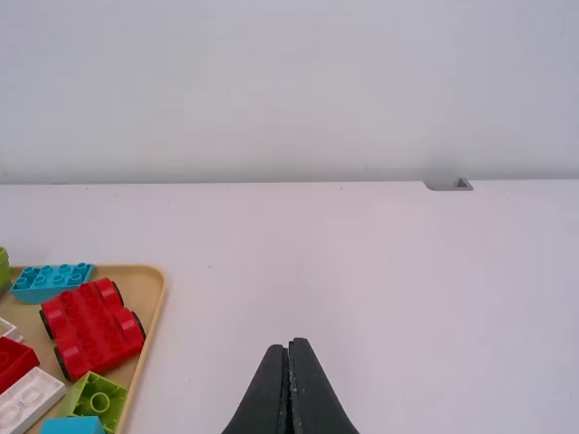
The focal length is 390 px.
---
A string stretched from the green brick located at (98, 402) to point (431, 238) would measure 36.6 cm.
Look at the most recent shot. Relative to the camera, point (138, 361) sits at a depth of 29.3 cm.
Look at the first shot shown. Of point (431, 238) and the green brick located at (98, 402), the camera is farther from point (431, 238).
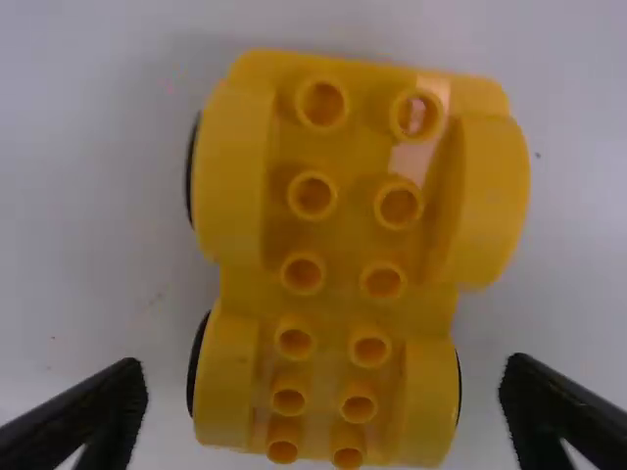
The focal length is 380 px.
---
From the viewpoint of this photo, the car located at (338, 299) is 7.8 cm away.
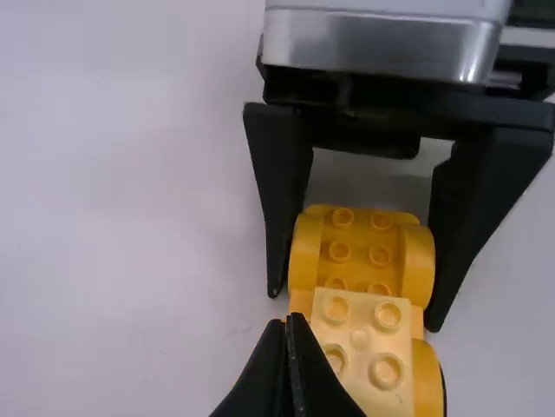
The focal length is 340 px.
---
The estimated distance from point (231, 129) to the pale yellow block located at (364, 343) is 15.2 cm.
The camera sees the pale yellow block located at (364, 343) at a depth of 10.4 cm.
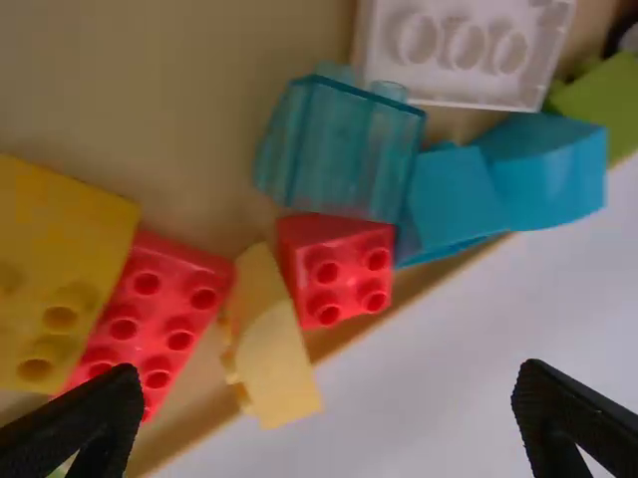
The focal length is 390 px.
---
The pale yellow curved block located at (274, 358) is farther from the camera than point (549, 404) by 3.4 cm.
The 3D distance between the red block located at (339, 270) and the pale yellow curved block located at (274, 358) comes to 3.2 cm.
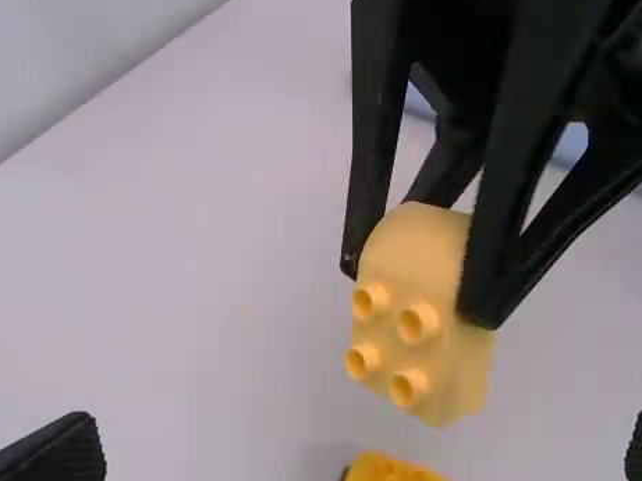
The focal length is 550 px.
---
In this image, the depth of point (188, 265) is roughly 40.6 cm.
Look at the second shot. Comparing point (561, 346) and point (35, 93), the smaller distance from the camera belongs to point (35, 93).
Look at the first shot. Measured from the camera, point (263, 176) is 58.7 cm away.
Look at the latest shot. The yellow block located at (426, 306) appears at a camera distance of 11.5 cm.
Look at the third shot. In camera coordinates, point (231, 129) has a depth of 21.1 cm.
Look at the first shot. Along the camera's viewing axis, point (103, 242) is 43.8 cm out.
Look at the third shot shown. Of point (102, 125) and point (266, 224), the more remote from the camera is point (102, 125).
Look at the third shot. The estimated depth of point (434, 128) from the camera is 12.4 cm.
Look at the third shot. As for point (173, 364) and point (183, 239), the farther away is point (183, 239).
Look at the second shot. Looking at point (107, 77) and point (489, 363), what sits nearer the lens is point (107, 77).
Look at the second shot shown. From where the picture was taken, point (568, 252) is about 10.2 cm away.
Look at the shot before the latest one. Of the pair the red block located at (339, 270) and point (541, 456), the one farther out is the red block located at (339, 270).
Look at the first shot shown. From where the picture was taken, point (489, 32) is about 50.0 cm away.
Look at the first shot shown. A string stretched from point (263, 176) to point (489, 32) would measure 35.7 cm.
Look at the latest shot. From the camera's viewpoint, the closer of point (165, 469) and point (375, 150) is point (375, 150).
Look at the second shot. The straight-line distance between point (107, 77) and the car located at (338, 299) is 7.2 cm.
